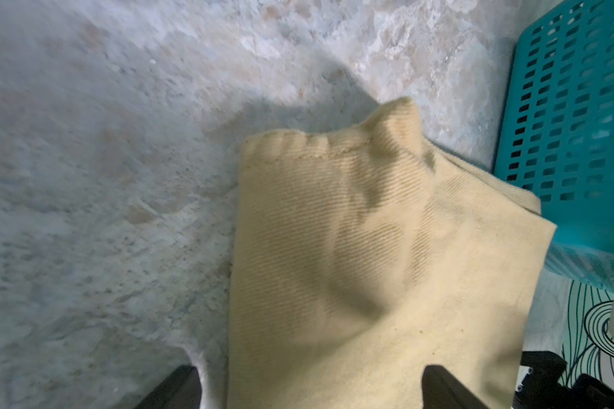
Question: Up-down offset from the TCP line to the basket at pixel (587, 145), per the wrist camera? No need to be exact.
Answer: 6 centimeters up

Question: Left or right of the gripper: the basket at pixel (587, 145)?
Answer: right

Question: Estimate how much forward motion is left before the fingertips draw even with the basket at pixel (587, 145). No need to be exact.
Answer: 13 centimeters

